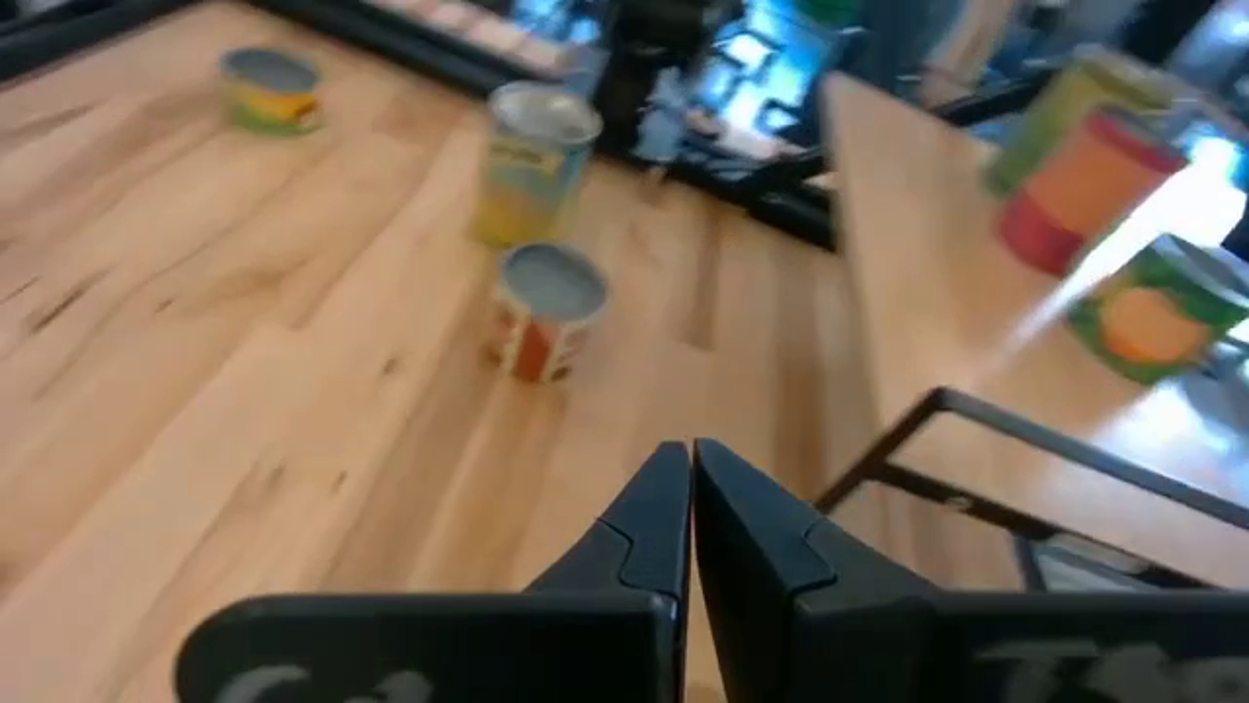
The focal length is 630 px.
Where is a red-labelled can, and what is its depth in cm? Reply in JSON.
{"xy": [1113, 163], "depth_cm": 33.7}
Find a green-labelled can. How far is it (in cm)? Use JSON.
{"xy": [1164, 309], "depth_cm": 30.5}
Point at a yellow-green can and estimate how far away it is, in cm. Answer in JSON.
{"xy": [549, 125], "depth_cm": 39.5}
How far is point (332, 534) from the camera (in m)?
0.28
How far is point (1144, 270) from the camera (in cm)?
31.2
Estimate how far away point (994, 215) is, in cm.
41.7
